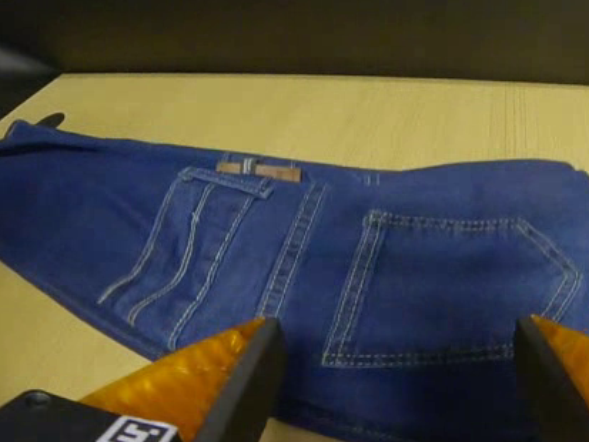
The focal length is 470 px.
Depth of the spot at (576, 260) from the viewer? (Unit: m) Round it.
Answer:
0.23 m
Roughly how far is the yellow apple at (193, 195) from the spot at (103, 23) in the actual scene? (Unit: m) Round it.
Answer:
I can't see the yellow apple here.
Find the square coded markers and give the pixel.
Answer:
(140, 437)
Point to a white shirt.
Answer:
I don't see a white shirt.
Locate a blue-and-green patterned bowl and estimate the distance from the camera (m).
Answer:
There isn't a blue-and-green patterned bowl in this view.
